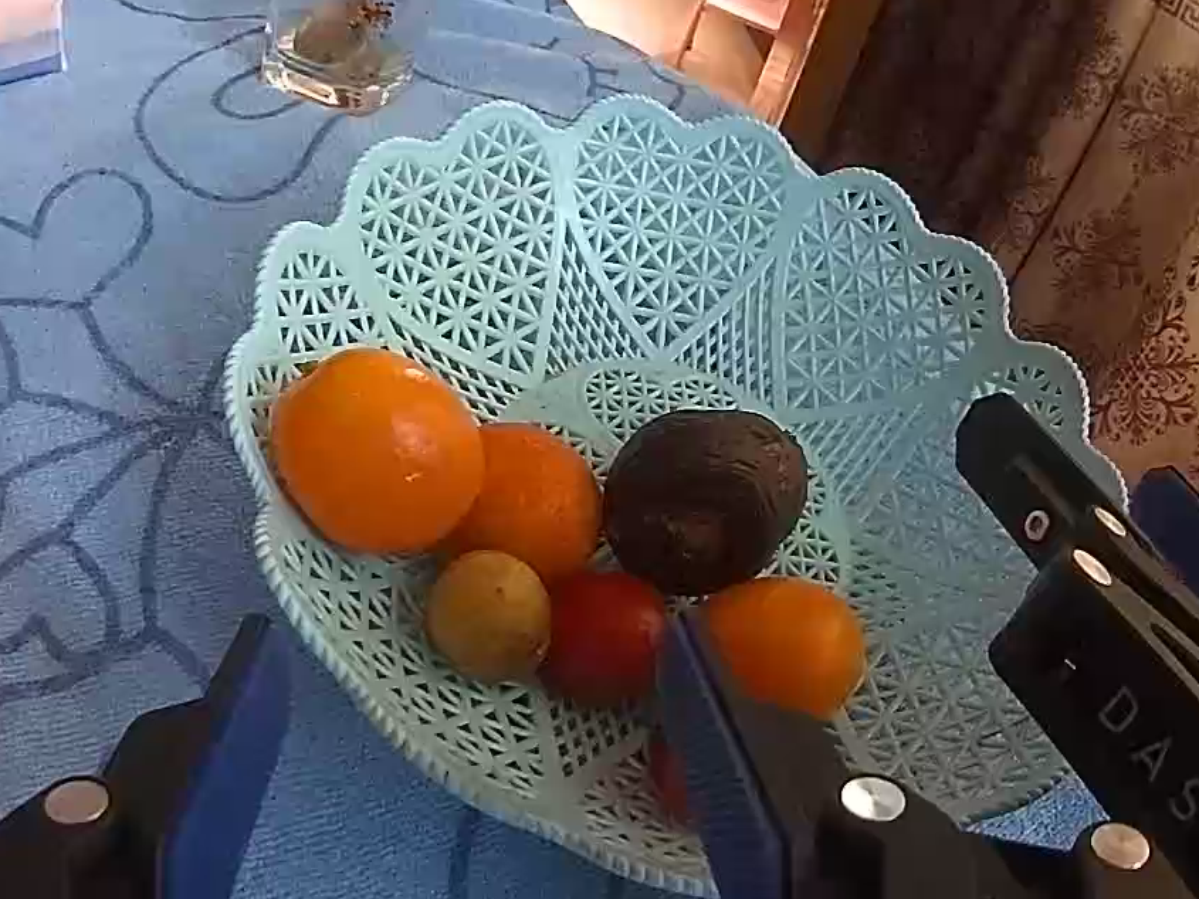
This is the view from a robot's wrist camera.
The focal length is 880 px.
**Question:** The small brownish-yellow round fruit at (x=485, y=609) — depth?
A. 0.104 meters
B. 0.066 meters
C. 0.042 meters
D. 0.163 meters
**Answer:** D

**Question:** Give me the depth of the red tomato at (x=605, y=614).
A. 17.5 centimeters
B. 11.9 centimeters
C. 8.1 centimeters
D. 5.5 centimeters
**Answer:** A

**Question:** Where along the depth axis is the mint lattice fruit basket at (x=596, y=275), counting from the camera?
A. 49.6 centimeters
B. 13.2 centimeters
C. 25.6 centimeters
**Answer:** C

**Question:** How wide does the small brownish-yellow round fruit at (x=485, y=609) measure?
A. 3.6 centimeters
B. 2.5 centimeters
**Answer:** B

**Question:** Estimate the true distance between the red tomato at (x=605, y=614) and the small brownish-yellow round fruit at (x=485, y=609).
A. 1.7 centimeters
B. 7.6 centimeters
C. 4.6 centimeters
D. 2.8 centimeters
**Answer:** D

